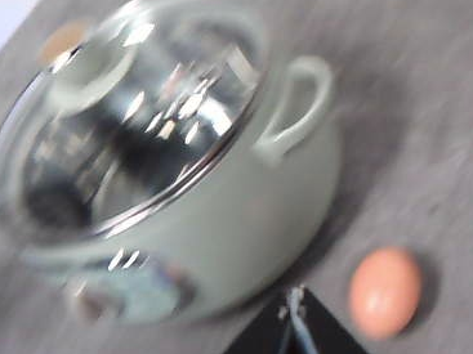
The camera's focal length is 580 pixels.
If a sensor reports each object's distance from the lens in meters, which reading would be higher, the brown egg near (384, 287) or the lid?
The lid.
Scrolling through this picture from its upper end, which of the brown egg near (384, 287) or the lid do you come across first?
The lid.
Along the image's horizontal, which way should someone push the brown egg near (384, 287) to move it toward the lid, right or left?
Left.
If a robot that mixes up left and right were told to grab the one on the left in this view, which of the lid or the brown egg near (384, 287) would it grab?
The brown egg.
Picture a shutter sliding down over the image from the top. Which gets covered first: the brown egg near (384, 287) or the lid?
The lid.
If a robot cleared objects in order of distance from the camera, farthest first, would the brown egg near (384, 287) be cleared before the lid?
No.
